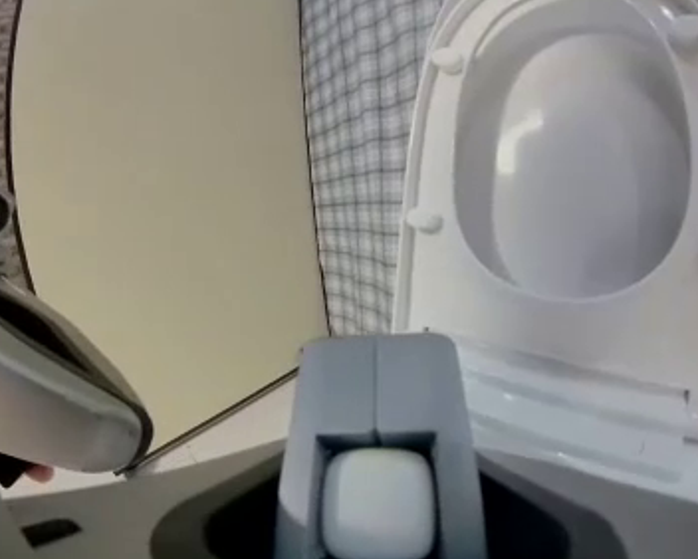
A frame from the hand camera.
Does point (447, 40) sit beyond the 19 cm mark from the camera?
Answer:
Yes
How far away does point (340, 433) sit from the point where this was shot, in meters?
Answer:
That's 0.061 m.
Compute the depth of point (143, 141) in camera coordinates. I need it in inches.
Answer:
About 27.5 in from the camera.
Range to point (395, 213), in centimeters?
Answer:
74.7 cm from the camera.
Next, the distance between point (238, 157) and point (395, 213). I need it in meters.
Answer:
approx 0.529 m
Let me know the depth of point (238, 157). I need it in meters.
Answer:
Around 0.891 m.
